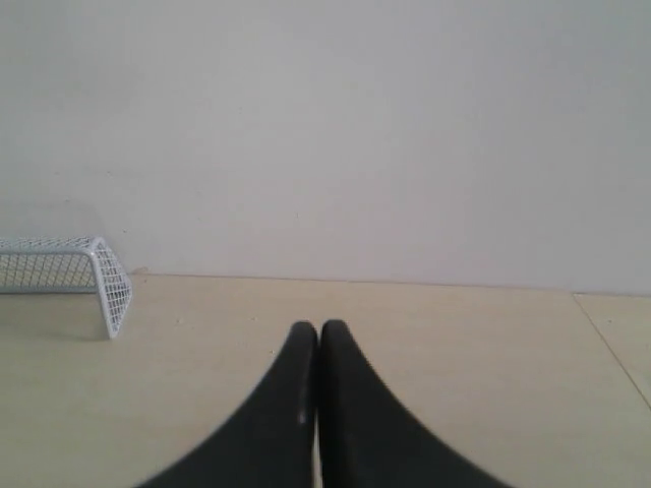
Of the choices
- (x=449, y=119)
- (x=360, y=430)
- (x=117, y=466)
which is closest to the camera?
(x=360, y=430)

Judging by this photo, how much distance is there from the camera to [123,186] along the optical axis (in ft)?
2.023

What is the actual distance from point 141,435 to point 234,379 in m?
0.102

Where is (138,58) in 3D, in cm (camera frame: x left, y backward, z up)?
(19.6, -53.4, 17.5)

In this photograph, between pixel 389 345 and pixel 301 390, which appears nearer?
pixel 301 390

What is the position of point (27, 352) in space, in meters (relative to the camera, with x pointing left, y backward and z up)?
(0.324, -0.554, -0.141)

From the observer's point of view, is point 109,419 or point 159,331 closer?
point 109,419

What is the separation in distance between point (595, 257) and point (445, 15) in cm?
37.4

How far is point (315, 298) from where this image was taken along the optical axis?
0.651 metres

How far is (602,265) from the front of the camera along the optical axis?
2.177ft

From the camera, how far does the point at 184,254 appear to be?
0.668m

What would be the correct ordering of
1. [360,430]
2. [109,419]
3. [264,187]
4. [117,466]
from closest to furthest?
[360,430] < [117,466] < [109,419] < [264,187]

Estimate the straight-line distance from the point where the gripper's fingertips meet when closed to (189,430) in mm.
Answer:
411

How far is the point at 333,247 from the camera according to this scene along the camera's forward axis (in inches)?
25.87

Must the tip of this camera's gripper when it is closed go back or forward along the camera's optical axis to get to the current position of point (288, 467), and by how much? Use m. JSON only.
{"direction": "back", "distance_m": 0.058}

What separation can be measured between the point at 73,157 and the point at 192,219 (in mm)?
153

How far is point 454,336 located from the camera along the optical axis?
0.601 meters

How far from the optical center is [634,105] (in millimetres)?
549

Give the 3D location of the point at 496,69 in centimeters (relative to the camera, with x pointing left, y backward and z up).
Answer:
(-18.2, -53.2, 16.2)

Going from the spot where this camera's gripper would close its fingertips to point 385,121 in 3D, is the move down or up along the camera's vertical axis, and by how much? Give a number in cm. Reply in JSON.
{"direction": "up", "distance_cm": 14.7}

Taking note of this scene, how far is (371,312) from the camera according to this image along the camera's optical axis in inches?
24.88

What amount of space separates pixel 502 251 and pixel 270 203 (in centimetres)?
30.8

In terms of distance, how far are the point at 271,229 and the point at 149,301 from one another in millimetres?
178

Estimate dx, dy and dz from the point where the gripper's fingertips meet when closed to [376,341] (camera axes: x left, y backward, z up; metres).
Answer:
(-0.062, -0.469, -0.106)

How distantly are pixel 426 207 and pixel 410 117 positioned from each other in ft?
0.395

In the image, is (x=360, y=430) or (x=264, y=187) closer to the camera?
(x=360, y=430)

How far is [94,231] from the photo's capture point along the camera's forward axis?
65.2 cm
